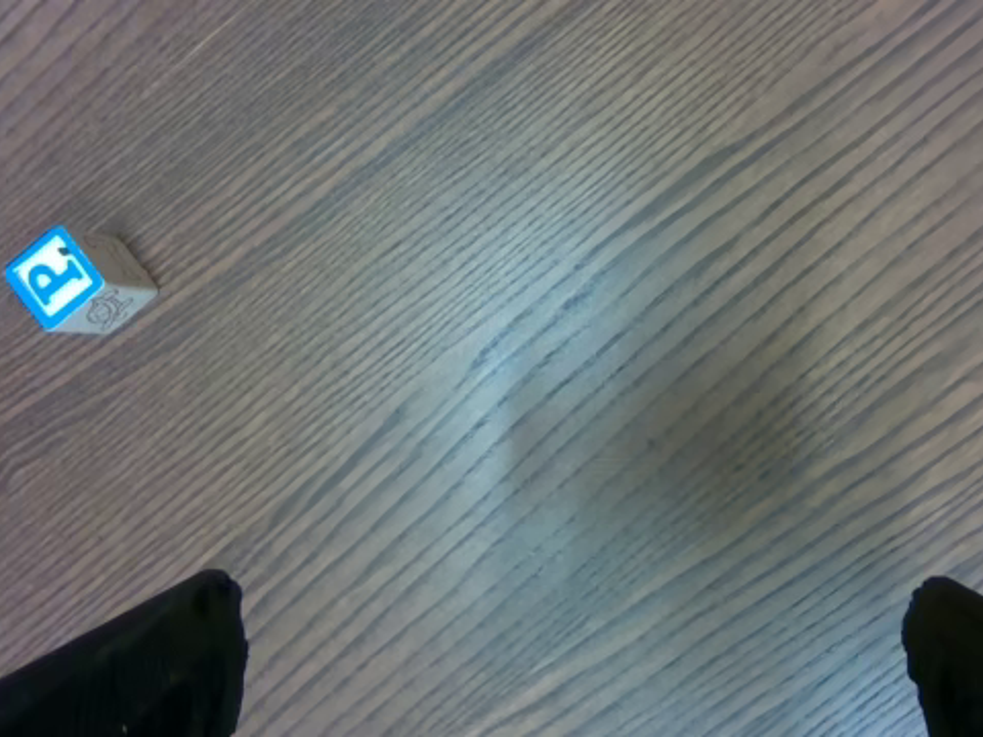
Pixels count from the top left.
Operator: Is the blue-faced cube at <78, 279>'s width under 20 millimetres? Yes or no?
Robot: no
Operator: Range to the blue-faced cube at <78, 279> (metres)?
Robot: The blue-faced cube at <78, 279> sits about 0.25 metres away.
